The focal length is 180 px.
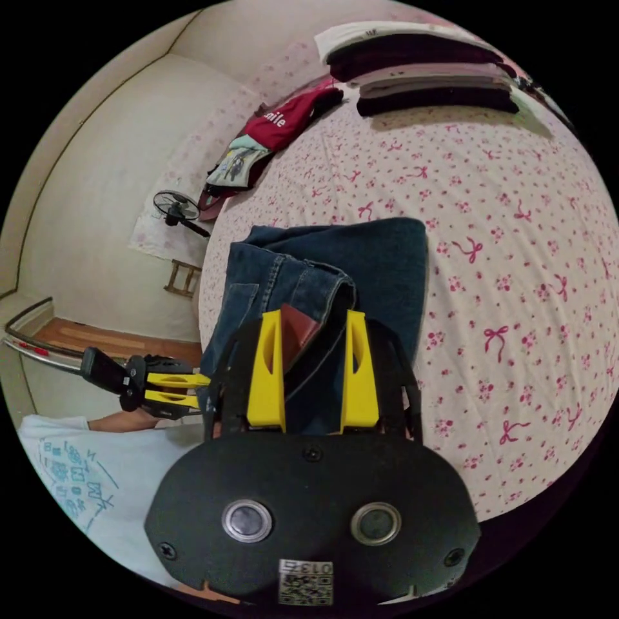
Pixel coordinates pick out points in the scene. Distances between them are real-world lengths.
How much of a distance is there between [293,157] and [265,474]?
0.616 meters

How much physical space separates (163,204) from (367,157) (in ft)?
5.452

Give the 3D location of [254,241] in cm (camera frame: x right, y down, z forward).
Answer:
(-11.4, -14.8, 33.9)

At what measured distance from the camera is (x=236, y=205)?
582 mm

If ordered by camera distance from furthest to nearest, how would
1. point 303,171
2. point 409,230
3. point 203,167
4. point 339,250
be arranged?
point 203,167
point 303,171
point 339,250
point 409,230

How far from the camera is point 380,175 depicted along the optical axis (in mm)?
217

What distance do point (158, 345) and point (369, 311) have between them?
2.060 m

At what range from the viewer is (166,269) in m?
1.419

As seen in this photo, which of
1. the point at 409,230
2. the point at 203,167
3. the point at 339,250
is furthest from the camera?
the point at 203,167

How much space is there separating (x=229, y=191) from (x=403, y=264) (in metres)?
0.715

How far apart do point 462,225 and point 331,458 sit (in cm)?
23.3

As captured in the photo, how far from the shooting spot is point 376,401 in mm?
66

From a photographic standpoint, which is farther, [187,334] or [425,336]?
[187,334]

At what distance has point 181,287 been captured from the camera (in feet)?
5.146

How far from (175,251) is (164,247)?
0.381 feet

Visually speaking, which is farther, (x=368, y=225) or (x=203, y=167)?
(x=203, y=167)

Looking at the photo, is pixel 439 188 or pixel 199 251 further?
pixel 199 251

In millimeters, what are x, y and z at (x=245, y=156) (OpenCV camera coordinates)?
(-220, -534, 449)

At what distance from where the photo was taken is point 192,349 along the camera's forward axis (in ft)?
5.592

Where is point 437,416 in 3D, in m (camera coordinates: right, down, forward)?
(0.123, 0.098, 0.132)

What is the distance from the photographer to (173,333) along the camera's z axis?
1.634 metres

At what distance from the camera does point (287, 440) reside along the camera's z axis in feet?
0.157

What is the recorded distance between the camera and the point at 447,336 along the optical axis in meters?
0.143
